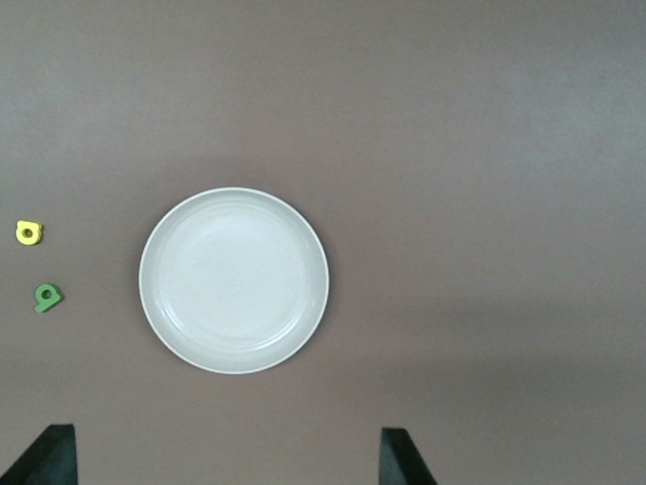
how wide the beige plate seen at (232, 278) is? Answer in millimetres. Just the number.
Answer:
199
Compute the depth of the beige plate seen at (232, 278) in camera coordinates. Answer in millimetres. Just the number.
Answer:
560
